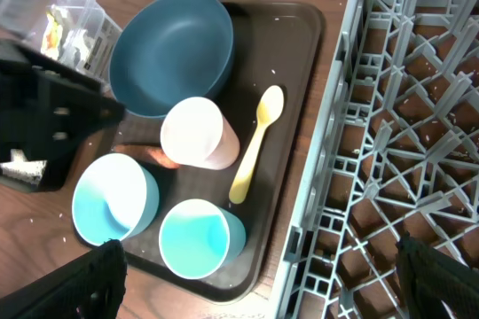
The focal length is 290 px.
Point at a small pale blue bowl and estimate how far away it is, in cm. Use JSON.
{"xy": [117, 193], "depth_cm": 42.1}
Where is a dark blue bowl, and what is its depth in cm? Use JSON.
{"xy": [172, 54], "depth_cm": 46.0}
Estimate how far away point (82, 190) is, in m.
0.394
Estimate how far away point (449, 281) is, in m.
0.073
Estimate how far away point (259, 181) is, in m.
0.364
